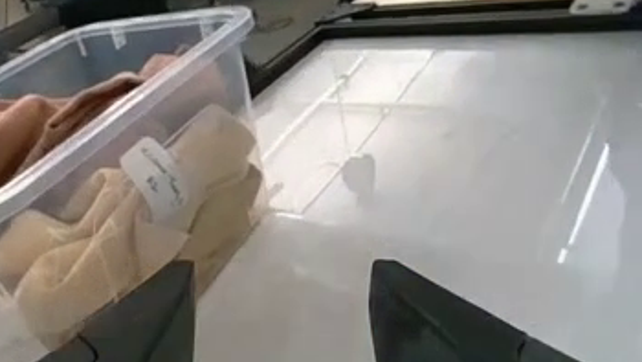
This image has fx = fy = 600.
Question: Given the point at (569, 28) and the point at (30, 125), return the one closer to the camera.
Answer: the point at (30, 125)

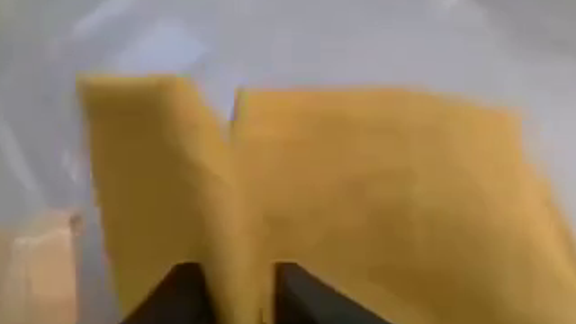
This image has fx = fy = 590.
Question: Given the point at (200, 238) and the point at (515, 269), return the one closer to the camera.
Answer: the point at (200, 238)

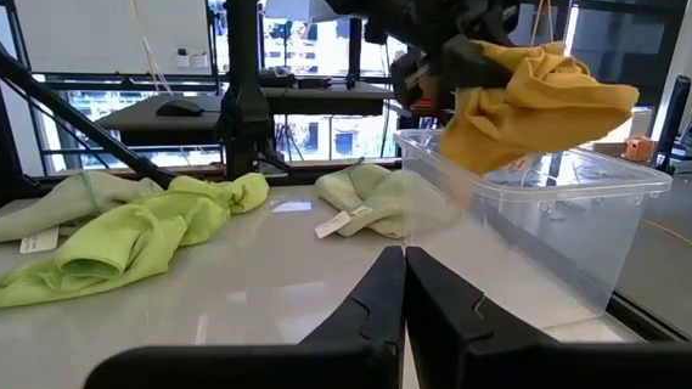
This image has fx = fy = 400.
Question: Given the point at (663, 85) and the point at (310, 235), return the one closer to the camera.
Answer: the point at (310, 235)

